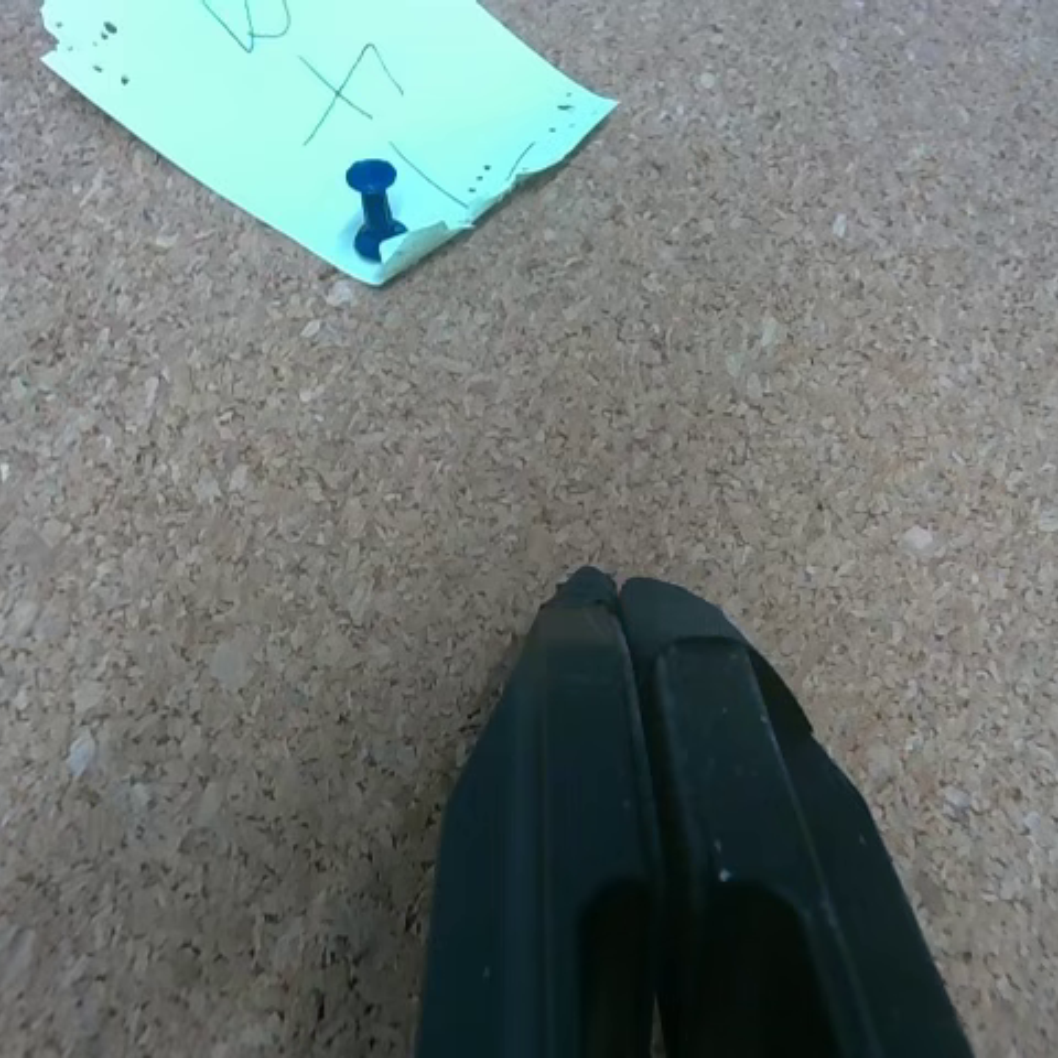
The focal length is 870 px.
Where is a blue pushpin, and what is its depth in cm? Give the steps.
Position in the image: (373, 175)
Edge pixels: (370, 159), (381, 242)
Size in pixels = sqrt((381 - 370)**2 + (242 - 159)**2) = 84 px
Actual size ~ 1.1 cm
Distance from the camera = focal length * actual size / size in pixels = 870 * 1.1 / 84 = 11.4 cm
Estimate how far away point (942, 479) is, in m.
0.118
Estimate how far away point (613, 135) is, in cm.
14.0
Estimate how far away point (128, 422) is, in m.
0.112
